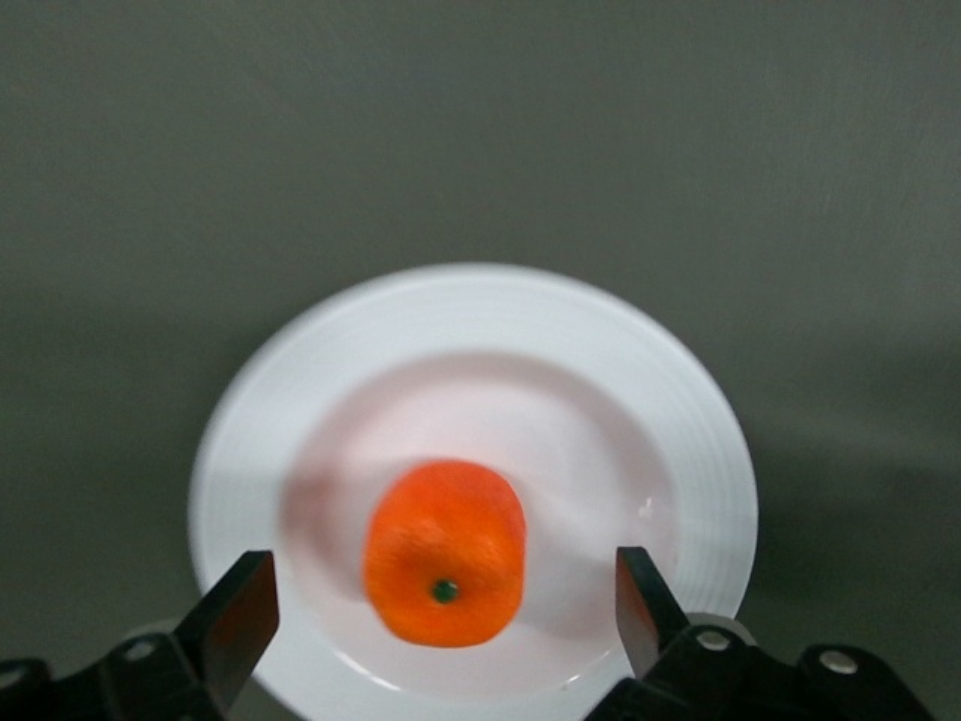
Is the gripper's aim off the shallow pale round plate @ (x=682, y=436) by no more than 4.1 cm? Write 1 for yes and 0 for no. 0
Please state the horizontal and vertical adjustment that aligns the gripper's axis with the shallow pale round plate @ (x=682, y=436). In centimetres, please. It's 9.0 cm right and 2.8 cm up in the gripper's frame.
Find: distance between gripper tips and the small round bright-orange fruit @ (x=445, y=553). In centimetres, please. It's 3.6 cm.
